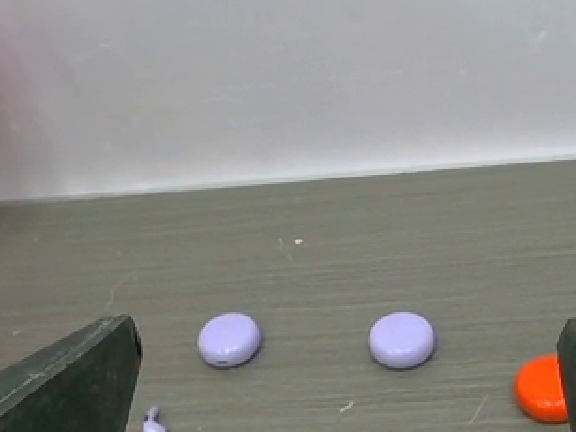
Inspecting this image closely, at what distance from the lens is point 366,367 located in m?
0.544

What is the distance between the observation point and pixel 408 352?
525mm

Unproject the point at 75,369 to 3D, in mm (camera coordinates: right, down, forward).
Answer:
(-34, 25, 123)

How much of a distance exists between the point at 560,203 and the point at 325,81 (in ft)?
0.850

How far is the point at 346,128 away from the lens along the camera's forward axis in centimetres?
77.1

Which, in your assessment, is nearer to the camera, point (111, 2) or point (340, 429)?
point (340, 429)

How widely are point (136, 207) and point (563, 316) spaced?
0.457 m

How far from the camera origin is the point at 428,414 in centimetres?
49.6

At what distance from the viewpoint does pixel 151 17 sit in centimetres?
73.6

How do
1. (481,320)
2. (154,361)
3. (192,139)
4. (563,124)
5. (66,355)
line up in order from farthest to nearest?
1. (192,139)
2. (563,124)
3. (154,361)
4. (481,320)
5. (66,355)

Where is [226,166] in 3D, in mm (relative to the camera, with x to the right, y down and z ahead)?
(-66, -54, 819)

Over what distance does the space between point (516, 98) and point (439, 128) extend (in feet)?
0.271

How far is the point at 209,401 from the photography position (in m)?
0.549

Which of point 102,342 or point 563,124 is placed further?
point 563,124

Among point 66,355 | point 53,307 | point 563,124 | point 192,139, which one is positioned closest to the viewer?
point 66,355

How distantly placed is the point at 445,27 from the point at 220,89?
23.5 centimetres

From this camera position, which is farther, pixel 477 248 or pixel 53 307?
pixel 53 307

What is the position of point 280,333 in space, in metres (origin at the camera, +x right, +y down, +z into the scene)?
(-0.005, 0.095, 0.595)

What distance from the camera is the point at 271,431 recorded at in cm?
51.3

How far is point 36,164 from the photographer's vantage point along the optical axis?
856 mm

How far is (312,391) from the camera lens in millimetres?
535

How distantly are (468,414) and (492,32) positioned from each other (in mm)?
376

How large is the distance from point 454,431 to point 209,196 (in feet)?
1.314
